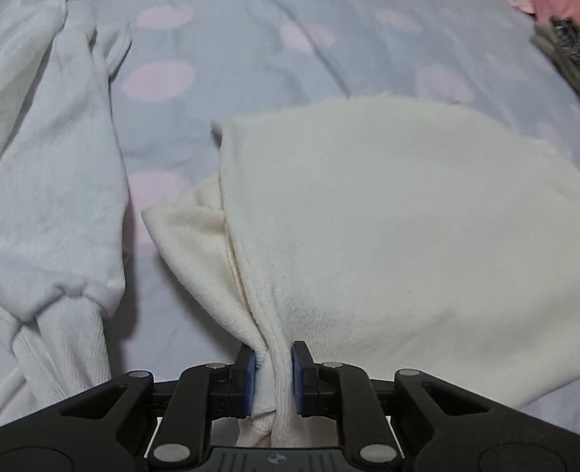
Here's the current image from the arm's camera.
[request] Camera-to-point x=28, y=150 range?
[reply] approximately 21.2 centimeters
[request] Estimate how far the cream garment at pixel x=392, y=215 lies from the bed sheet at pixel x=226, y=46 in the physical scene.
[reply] approximately 25.5 centimeters
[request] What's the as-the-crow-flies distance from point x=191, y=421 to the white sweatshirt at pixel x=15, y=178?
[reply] approximately 23.9 centimeters
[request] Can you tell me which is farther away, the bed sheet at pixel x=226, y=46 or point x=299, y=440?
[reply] the bed sheet at pixel x=226, y=46
